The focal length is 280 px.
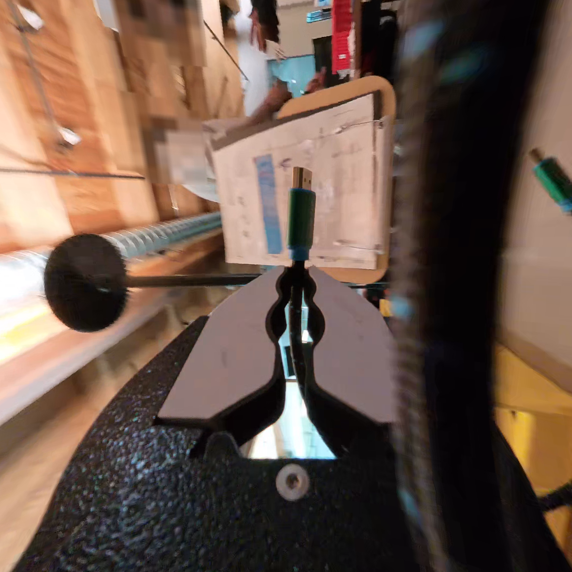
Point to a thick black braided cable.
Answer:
(464,285)

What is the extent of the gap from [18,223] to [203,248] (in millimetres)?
2241

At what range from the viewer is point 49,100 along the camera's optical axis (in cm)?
266.8

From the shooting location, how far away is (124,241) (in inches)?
94.89

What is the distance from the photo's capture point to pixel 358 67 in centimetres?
146.0

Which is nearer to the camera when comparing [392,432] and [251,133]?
[392,432]

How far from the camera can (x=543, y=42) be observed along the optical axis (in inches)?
9.33

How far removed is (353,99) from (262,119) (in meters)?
0.674

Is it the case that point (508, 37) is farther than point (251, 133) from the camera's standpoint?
No

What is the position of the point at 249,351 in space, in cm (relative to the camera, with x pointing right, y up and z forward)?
(-1.1, -1.9, 8.0)

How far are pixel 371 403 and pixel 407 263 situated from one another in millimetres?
37

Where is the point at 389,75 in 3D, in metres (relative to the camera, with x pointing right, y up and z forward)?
(0.650, 1.307, 1.729)

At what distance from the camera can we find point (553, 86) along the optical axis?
0.734ft

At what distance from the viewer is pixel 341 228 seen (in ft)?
1.735

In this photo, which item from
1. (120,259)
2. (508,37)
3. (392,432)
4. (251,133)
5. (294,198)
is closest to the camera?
(508,37)

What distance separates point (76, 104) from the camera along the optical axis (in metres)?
2.939

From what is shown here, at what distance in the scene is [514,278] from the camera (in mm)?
273

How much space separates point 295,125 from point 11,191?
8.904 ft
